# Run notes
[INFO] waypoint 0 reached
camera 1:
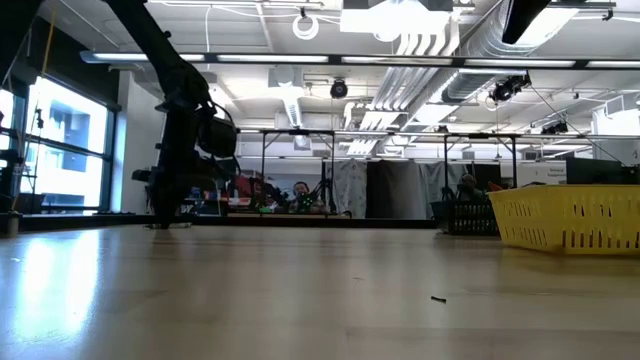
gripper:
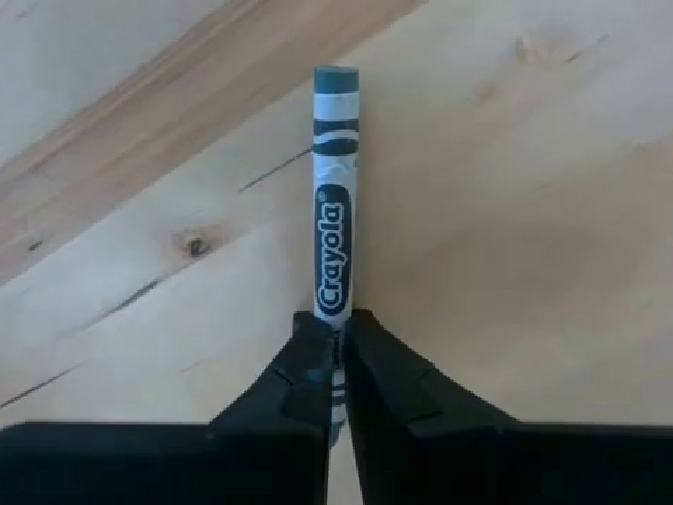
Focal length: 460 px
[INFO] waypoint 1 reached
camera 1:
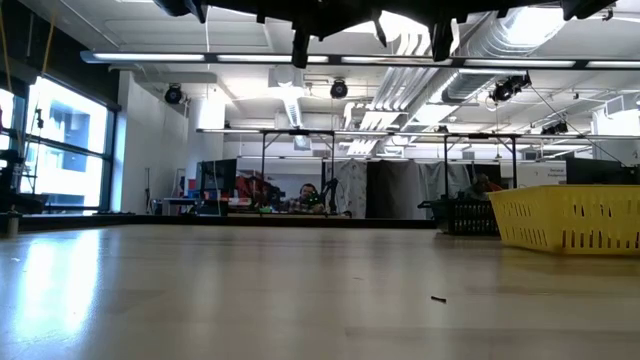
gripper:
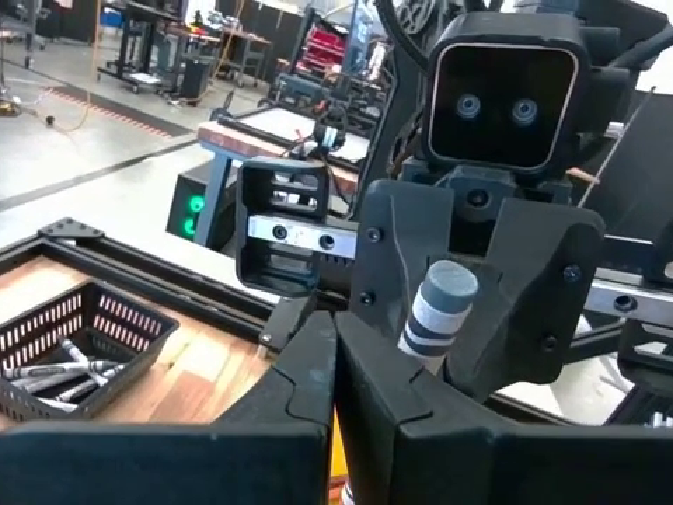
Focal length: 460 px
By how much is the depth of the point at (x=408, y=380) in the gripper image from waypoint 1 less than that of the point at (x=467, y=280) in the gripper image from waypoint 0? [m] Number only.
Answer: 0.025
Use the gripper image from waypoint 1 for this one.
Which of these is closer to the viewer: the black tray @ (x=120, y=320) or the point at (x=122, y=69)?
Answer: black tray @ (x=120, y=320)
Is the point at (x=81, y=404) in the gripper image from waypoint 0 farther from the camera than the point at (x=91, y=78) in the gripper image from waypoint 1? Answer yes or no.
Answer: no
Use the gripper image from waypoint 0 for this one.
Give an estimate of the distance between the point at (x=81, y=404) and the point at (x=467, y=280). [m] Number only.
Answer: 0.105
